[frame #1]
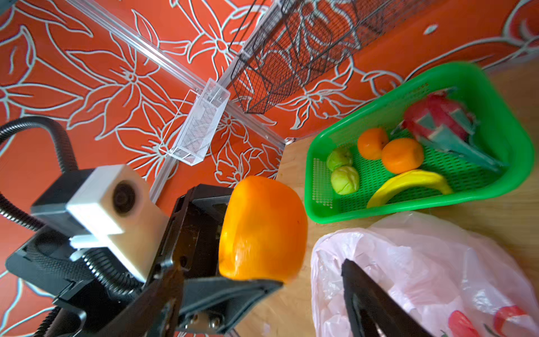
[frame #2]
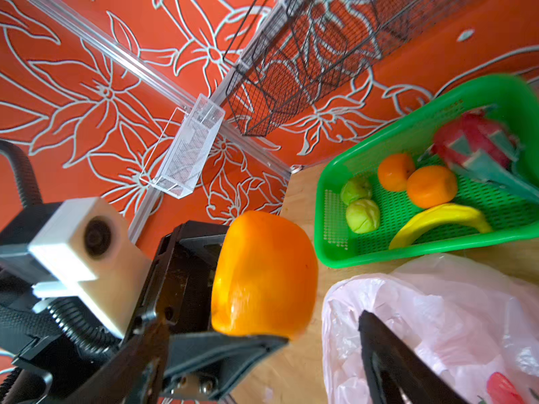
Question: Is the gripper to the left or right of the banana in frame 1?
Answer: left

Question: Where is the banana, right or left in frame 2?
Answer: right

